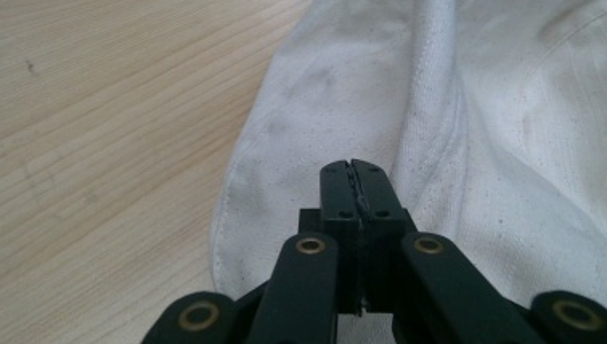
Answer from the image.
Input: Kindly provide the distance between the spot at pixel (564, 34) and the spot at pixel (207, 135). Answer in centimeters.
Output: About 19.1 centimetres apart.
Input: Find the distance between the spot at pixel (159, 15) and the spot at pixel (114, 245). Answer in centimeters.
Output: Somewhere around 14.8 centimetres.
Input: Looking at this photo, what's the depth of the spot at pixel (594, 47)? Answer in centimeters.
Output: About 16.3 centimetres.
Input: Give me the depth of the spot at pixel (114, 245). Answer in centimeters.
Output: The depth is 15.6 centimetres.
Input: From where this photo was taken, how far away is the spot at pixel (207, 135)? Answer in centimeters.
Output: The depth is 18.1 centimetres.
Input: dist the spot at pixel (21, 134) to the spot at pixel (68, 230)? Answer in centimeters.
Output: ~6.5 centimetres
Input: how far away is the spot at pixel (159, 15) from the camera in this shot
Answer in centimeters.
Output: Approximately 22.1 centimetres.
Input: Estimate the distance from the camera to the spot at pixel (21, 134). Answer in centimeters.
Output: The depth is 18.1 centimetres.
